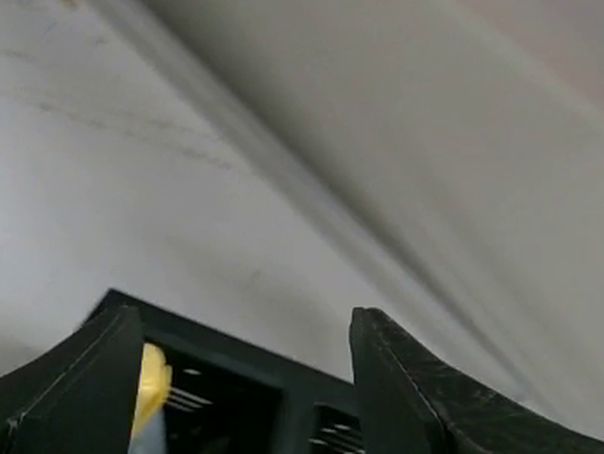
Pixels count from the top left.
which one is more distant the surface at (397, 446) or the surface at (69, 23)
The surface at (69, 23)
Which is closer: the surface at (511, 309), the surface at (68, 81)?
The surface at (68, 81)
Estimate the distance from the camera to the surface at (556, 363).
21 inches
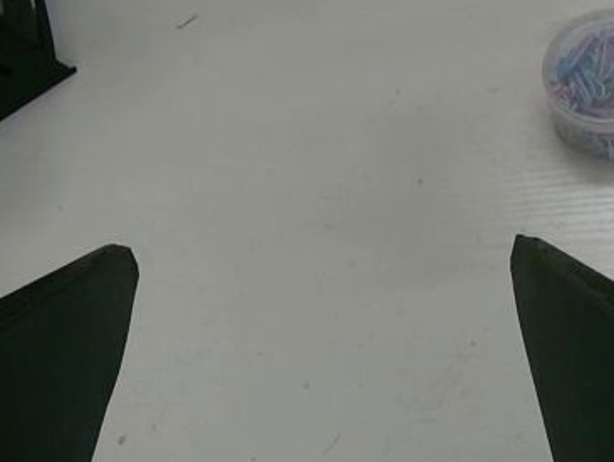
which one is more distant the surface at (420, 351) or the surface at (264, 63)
The surface at (264, 63)
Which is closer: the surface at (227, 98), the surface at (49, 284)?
The surface at (49, 284)
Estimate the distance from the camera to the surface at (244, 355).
16 inches
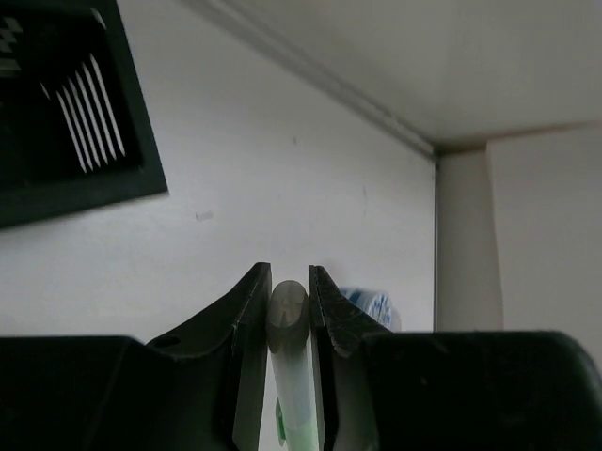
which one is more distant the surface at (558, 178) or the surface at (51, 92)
The surface at (558, 178)
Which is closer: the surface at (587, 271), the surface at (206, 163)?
The surface at (206, 163)
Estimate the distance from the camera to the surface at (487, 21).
16 inches
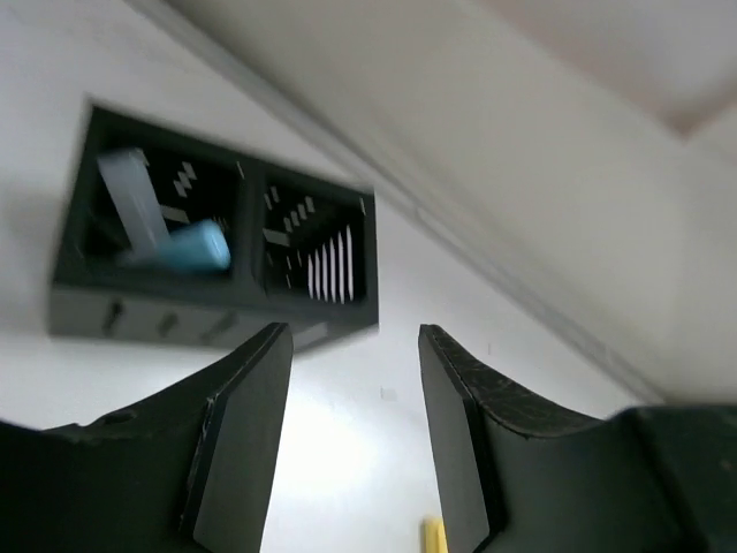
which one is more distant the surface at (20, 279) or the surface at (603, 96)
The surface at (603, 96)
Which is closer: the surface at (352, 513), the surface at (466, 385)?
The surface at (466, 385)
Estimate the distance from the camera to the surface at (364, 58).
17 inches
